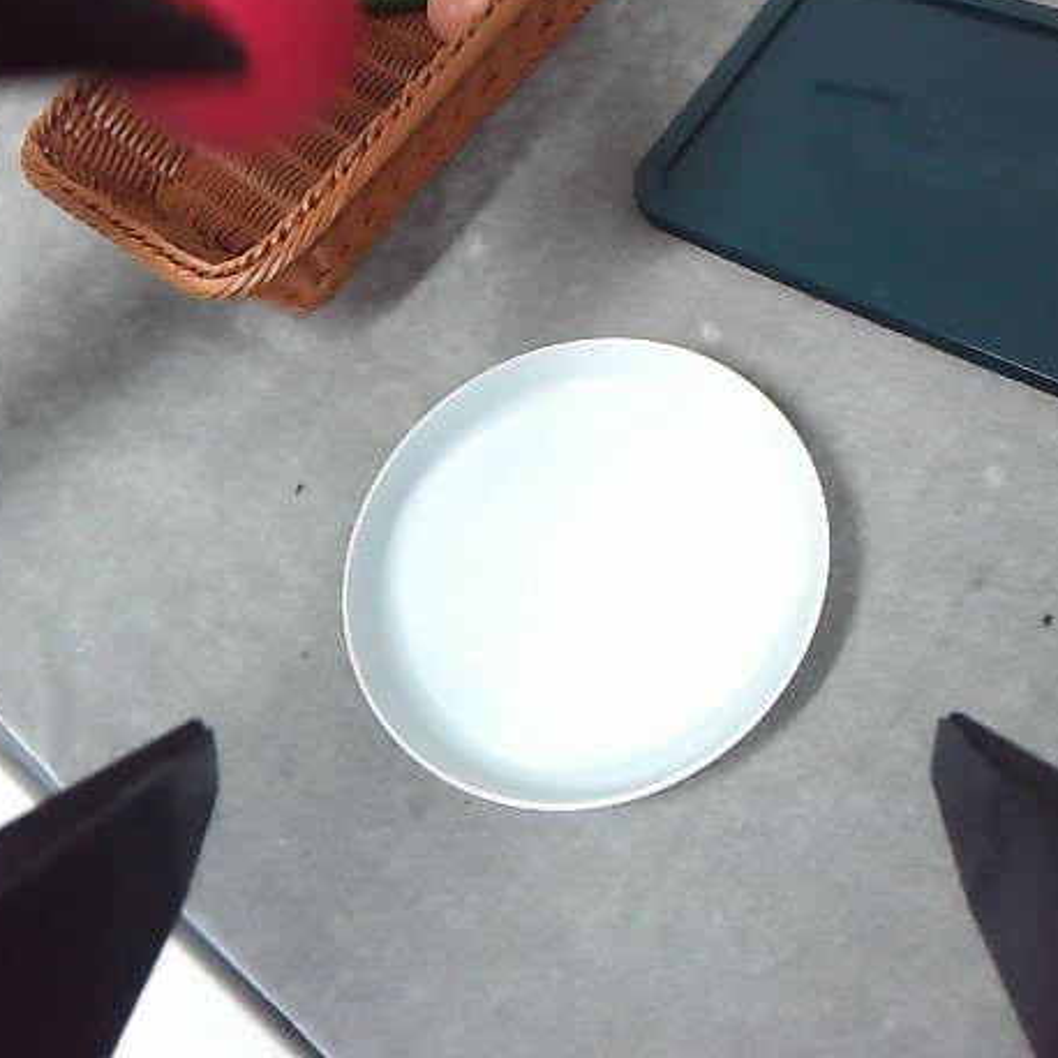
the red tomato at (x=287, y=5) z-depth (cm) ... 25
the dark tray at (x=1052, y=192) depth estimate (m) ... 0.41
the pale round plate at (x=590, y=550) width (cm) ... 18
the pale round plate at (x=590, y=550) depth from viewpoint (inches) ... 16
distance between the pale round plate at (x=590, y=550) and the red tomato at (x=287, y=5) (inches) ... 8
